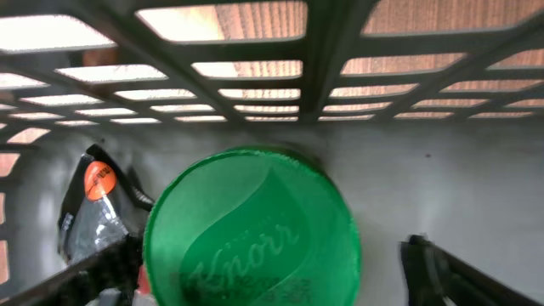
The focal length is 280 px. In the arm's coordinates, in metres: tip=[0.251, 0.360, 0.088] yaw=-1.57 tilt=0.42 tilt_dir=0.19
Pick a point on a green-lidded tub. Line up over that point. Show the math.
Green-lidded tub: at (254, 229)
Where the gripper would land: (269, 251)
Gap right in the picture ~ -0.004 m
Gap up in the picture ~ 0.009 m
Picture right, in the arm's axes = (cos(yaw), sin(yaw)) = (cos(-1.57), sin(-1.57)) = (0.001, -1.000)
Picture up, in the arm's axes = (-sin(yaw), cos(yaw)) = (1.000, 0.001)
Move = gap right * picture right + gap up * picture up = -0.004 * (0.001, -1.000) + 0.009 * (1.000, 0.001) = (0.009, 0.004) m
Target = tip + move = (0.251, 0.360) + (0.009, 0.004) = (0.260, 0.364) m
Distance to move = sqrt(0.009**2 + 0.004**2) = 0.010 m
Lined up already (within 0.02 m)? 0.010 < 0.02, so yes
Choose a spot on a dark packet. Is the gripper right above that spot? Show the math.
Dark packet: at (93, 212)
Where the gripper would land: (269, 251)
Gap right in the picture ~ -0.103 m
Gap up in the picture ~ -0.003 m
Picture right, in the arm's axes = (cos(yaw), sin(yaw)) = (cos(-1.57), sin(-1.57)) = (0.001, -1.000)
Picture up, in the arm's axes = (-sin(yaw), cos(yaw)) = (1.000, 0.001)
Move = gap right * picture right + gap up * picture up = -0.103 * (0.001, -1.000) + (-0.003) * (1.000, 0.001) = (-0.003, 0.103) m
Target = tip + move = (0.251, 0.360) + (-0.003, 0.103) = (0.248, 0.463) m
Distance to move = sqrt((-0.003)**2 + 0.103**2) = 0.103 m
Lined up (within 0.02 m)? 0.103 >= 0.02, so no
